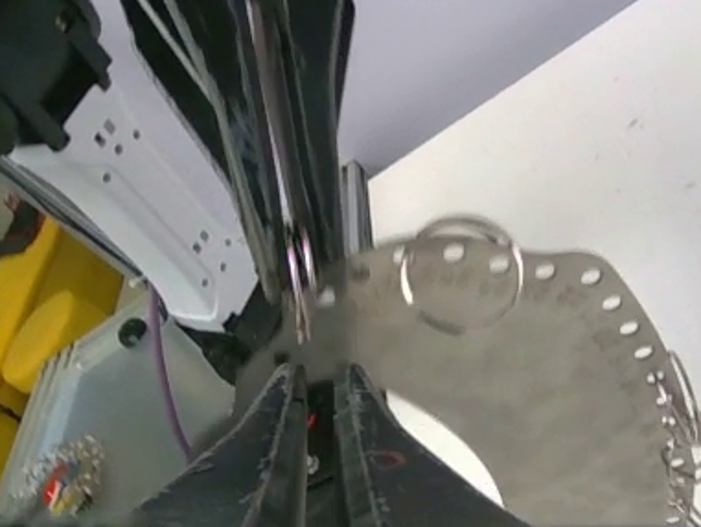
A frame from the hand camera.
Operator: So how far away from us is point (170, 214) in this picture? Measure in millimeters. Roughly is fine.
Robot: 565 mm
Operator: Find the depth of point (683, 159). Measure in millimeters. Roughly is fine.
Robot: 576 mm
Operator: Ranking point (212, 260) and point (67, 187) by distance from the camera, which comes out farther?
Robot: point (212, 260)
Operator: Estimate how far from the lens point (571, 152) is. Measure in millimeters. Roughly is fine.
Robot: 661 mm
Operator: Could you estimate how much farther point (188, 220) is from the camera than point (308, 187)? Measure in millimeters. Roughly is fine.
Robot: 428 mm
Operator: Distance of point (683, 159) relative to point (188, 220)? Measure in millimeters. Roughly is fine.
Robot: 360 mm
